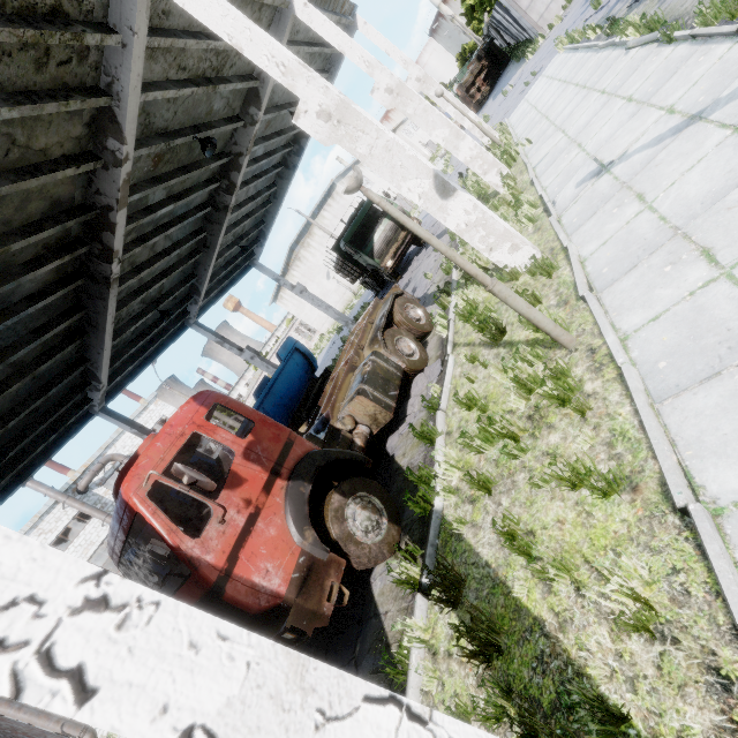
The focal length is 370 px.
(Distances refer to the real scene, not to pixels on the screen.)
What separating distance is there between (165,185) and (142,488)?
30.0 feet

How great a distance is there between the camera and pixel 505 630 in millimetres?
3215

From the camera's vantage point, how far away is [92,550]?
25.1 metres

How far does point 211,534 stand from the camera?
423cm

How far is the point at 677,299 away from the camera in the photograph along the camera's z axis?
11.8 ft

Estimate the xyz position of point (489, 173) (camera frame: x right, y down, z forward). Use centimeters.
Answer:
(368, -598, 1128)

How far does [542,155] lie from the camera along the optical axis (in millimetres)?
9781

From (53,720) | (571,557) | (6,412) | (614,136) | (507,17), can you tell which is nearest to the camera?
(571,557)

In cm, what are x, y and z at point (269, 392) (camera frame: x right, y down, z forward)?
(-326, 77, 1205)

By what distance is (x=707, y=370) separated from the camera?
297 cm

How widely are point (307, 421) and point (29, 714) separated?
23.6 metres

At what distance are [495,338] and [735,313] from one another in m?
3.57

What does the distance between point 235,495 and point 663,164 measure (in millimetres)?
7159

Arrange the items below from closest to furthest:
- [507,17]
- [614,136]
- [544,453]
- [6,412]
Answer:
1. [544,453]
2. [614,136]
3. [6,412]
4. [507,17]

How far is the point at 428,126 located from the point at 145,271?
32.5ft

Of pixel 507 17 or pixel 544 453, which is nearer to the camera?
pixel 544 453

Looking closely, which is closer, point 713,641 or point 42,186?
point 713,641

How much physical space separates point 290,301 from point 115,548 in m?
41.5

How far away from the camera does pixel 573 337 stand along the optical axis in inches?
180

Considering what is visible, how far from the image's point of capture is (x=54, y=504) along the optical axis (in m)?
25.5

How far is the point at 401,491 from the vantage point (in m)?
6.41

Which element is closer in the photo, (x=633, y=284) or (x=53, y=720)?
(x=633, y=284)

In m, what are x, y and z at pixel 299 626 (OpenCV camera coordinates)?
(-0.79, 2.90, 4.15)
